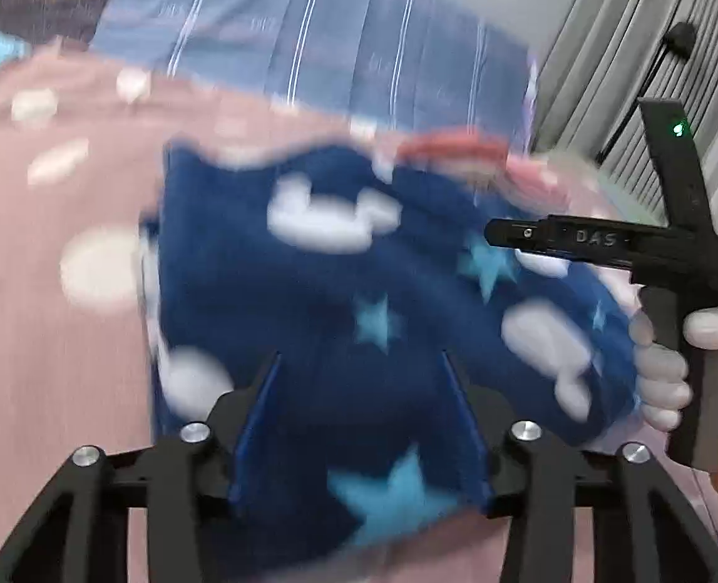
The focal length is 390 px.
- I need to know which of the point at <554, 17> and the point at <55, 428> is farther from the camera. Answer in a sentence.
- When the point at <554, 17> and the point at <55, 428> are compared by camera distance, the farther is the point at <554, 17>.
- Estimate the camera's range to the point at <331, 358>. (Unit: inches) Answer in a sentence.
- In this image, the depth of the point at <331, 358> is roughly 6.3 inches.
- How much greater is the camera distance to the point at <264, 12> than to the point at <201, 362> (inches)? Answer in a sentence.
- The extra depth of the point at <264, 12> over the point at <201, 362> is 25.6 inches.
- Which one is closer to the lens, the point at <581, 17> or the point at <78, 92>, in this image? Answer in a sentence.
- Of the point at <581, 17> and the point at <78, 92>, nearest the camera position is the point at <78, 92>.
